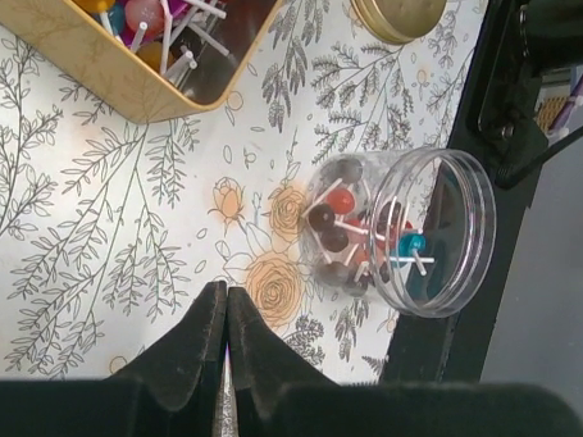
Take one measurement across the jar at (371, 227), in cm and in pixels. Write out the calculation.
Actual size ≈ 10.0 cm
Endpoints: (304, 221), (493, 238)
Size in pixels = √((493 − 304)² + (238 − 221)²) = 190 px
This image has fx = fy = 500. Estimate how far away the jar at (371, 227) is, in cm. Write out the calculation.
Distance from the camera = focal length × actual size ÷ size in pixels = 500 × 10.0 ÷ 190 = 26.3 cm
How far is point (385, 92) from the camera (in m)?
0.300
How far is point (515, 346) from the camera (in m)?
0.424
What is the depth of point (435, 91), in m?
0.328
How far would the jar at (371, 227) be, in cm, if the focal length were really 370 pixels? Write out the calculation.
Distance from the camera = focal length × actual size ÷ size in pixels = 370 × 10.0 ÷ 190 = 19.5 cm
